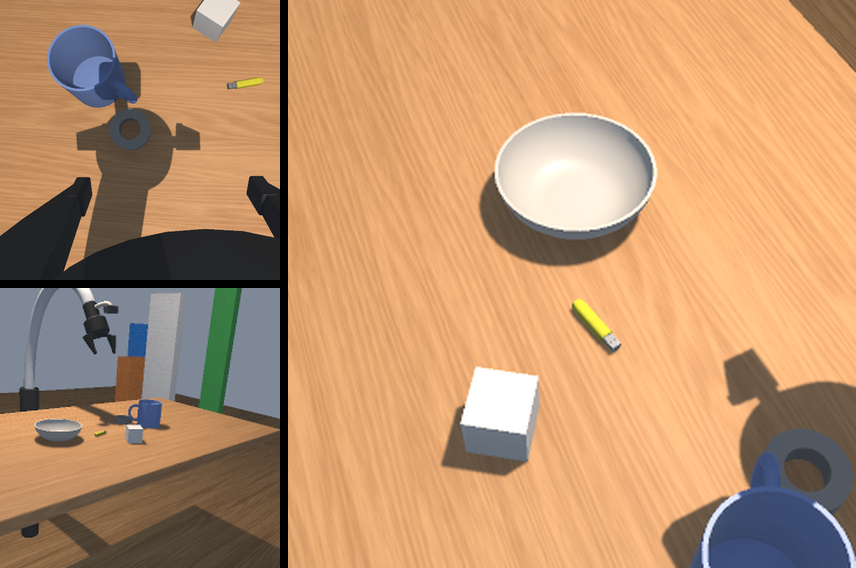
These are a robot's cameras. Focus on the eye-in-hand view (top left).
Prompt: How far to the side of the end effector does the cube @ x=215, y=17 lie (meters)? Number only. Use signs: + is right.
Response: +0.08

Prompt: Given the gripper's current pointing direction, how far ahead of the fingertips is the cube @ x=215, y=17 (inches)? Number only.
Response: 11

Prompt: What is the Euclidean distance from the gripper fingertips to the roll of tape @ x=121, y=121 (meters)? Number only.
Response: 0.24

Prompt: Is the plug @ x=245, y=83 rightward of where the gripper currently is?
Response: Yep

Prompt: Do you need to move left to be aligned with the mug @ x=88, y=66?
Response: Yep

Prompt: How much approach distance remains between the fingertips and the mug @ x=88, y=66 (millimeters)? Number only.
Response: 292

